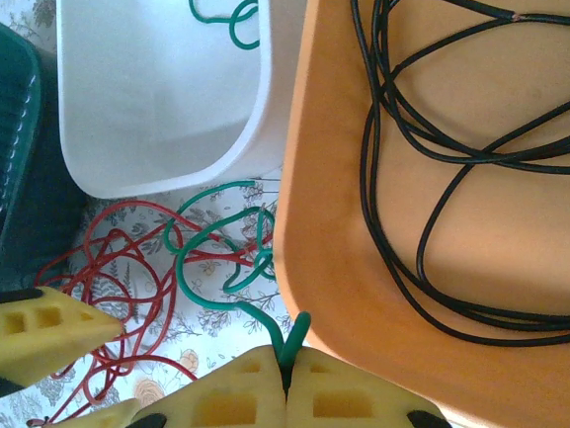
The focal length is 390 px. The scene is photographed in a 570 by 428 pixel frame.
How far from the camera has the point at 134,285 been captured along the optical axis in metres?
0.304

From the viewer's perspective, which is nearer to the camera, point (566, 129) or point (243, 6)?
point (566, 129)

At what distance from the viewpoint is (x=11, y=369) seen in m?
0.167

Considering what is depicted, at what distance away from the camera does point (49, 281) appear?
0.340 meters

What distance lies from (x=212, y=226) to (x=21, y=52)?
10.26 inches

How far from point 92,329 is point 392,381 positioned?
131 mm

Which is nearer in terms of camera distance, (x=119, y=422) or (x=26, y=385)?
(x=119, y=422)

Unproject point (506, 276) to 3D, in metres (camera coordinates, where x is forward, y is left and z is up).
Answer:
(0.171, -0.099, -0.028)

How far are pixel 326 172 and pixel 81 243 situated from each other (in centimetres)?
26.5

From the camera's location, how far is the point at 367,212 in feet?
0.659

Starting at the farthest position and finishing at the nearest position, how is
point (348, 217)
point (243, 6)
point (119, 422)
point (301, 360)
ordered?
point (243, 6), point (348, 217), point (119, 422), point (301, 360)

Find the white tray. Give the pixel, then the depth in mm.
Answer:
[160,94], 290 mm

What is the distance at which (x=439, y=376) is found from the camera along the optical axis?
141 millimetres

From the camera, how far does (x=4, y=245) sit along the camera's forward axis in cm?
28.2

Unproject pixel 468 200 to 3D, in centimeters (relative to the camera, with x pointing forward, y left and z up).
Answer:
(17.9, -8.5, 0.6)

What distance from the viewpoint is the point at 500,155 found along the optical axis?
0.162m

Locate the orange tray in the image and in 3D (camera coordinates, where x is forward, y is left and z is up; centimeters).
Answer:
[327, 242], at (18.5, -2.0, -1.4)

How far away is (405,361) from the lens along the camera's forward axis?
14.8 centimetres

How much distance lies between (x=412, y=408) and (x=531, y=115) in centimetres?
15.4
